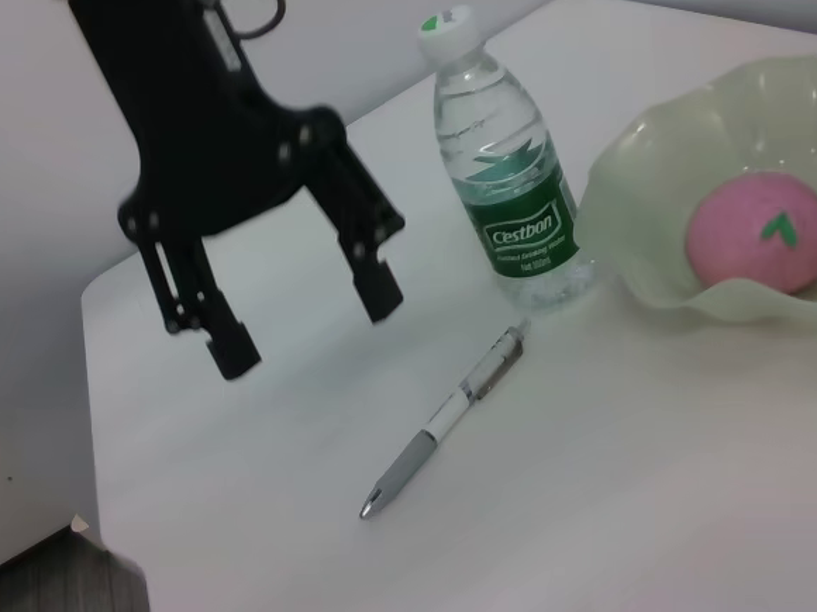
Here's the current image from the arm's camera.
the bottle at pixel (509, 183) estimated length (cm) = 17.8
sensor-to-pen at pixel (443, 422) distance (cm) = 45.4
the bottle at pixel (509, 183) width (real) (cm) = 5.7
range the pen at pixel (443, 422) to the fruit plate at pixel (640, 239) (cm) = 14.8
